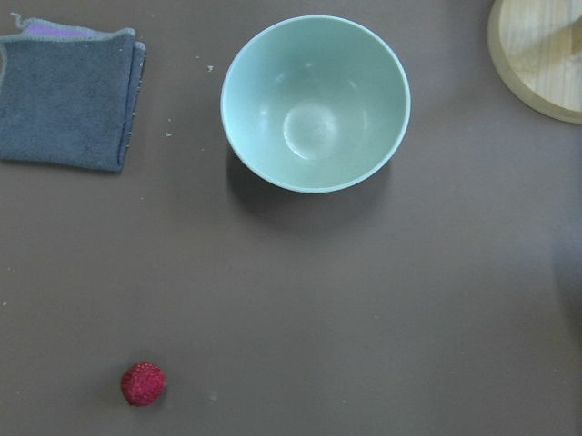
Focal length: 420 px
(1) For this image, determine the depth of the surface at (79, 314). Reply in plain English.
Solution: I'd say 34.3 cm.
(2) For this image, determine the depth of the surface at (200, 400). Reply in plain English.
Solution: I'd say 32.6 cm.
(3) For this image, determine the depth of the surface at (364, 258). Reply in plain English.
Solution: I'd say 33.6 cm.
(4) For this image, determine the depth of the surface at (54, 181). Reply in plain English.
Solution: I'd say 36.3 cm.
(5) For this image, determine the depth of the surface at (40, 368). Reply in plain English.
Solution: I'd say 33.8 cm.
